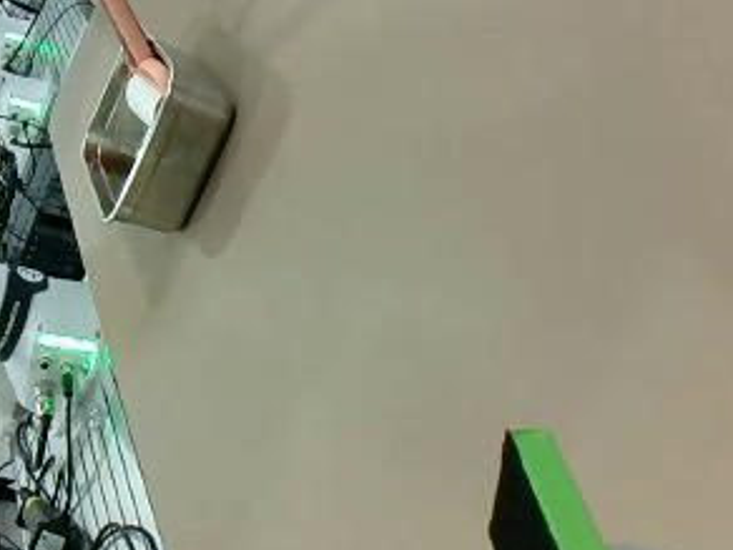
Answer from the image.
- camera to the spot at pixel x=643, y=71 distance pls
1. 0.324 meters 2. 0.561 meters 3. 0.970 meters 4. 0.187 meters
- 1
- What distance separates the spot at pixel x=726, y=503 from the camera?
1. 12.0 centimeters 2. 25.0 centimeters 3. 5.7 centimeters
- 2
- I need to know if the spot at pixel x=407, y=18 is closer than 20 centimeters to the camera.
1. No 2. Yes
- 1
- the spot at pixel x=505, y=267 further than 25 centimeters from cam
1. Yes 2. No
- 1
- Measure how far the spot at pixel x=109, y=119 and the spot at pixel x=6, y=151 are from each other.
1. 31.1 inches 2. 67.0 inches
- 2
